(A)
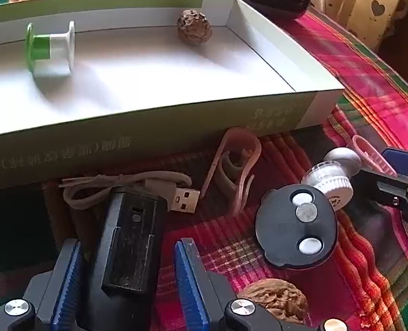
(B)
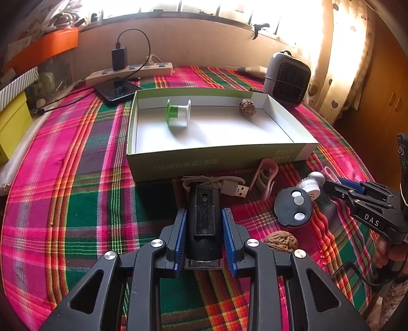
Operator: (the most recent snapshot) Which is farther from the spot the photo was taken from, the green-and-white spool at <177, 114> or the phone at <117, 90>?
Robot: the phone
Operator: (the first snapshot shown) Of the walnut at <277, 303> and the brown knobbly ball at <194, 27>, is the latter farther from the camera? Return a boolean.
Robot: true
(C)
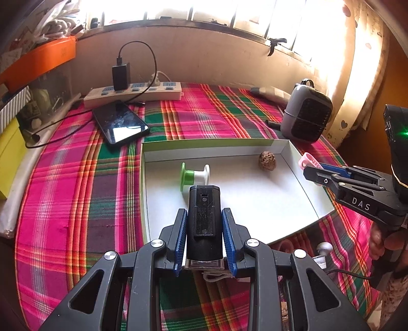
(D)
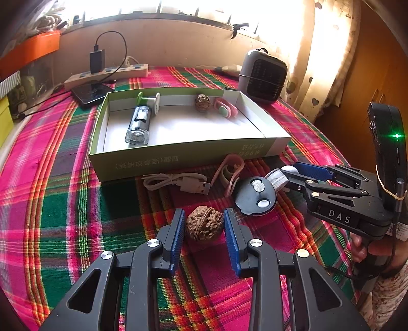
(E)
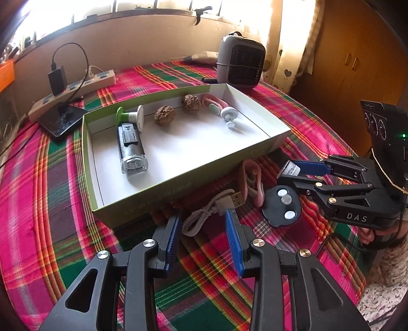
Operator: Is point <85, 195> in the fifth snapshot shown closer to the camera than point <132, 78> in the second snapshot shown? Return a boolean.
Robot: true
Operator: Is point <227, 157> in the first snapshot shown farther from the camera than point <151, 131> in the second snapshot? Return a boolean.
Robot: false
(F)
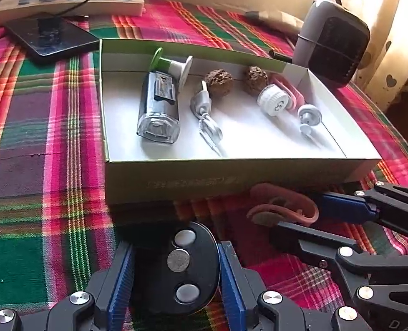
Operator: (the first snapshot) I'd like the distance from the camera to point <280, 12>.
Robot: 14.1in
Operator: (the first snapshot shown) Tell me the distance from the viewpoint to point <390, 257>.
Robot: 6.7in
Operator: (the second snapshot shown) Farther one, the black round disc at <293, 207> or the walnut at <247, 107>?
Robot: the walnut
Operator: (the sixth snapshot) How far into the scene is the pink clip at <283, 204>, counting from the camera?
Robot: 6.5in
